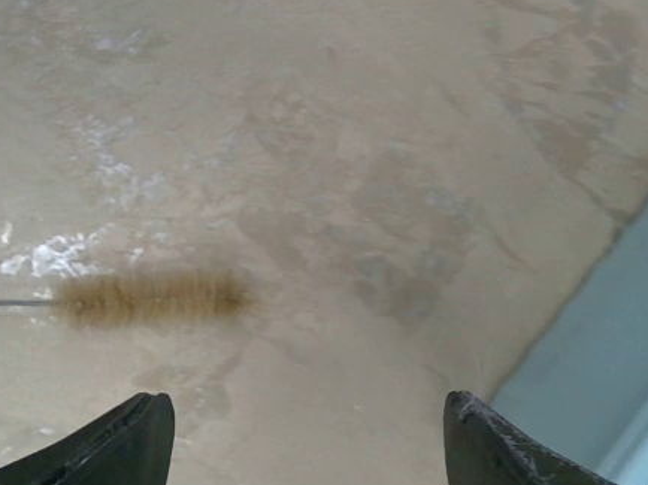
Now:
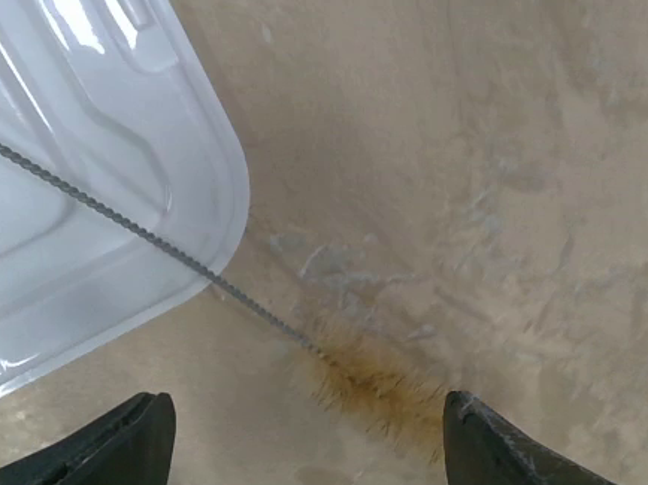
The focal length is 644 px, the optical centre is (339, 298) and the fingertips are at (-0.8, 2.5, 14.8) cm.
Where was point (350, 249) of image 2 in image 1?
[51, 240]
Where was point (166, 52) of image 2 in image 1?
out of view
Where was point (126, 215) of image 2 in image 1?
out of view
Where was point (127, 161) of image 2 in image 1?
out of view
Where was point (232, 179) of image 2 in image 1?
out of view
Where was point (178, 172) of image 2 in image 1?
out of view
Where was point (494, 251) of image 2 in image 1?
[139, 180]
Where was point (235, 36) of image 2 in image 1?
out of view
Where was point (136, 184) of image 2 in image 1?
out of view
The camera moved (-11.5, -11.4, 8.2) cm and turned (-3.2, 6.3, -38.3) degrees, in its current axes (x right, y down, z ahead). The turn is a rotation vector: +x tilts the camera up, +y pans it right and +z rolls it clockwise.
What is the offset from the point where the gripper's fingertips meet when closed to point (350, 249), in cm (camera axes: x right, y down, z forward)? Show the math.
Match in image 1: (51, 240)
Lens distortion: small
With the camera's turn undone = (51, 240) rotated by (3.2, -6.3, 38.3) degrees = (81, 1)
Shift in x = 81 − 350 = -269 px
Pixels from centre = 81 − 339 = -258 px
Depth = (focal length × move right − pixels from centre × move ahead) ÷ shift = (644 × (-11.5) − (-258) × 8.2) ÷ (-269) = (-7406 − (-2115.6)) ÷ (-269) = -5290.4 ÷ (-269) = 19.7 cm
Right of the camera = (x − centre x) × depth ÷ focal length = (350 − 339) × 19.7 ÷ 644 = 0.3 cm
Down from the camera = (y − centre y) × depth ÷ focal length = (249 − 298) × 19.7 ÷ 644 = -1.5 cm
From the fingertips = (right, down, depth) − fingertips = (0.3, -1.5, 19.7) − (-0.8, 2.5, 14.8) = (1.1, -4.0, 4.9) cm
Between the fingers? no
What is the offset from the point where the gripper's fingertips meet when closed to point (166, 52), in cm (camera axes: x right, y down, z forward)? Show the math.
Match in image 1: out of view, so can't triangulate
Depth by eye ≈ 15.3 cm
Right of the camera = (x − centre x) × depth ÷ focal length = (166 − 339) × 15.3 ÷ 644 = -4.1 cm
Down from the camera = (y − centre y) × depth ÷ focal length = (52 − 298) × 15.3 ÷ 644 = -5.8 cm
From the fingertips = (right, down, depth) − fingertips = (-4.1, -5.8, 15.3) − (-0.8, 2.5, 14.8) = (-3.3, -8.3, 0.5) cm
Between the fingers? no
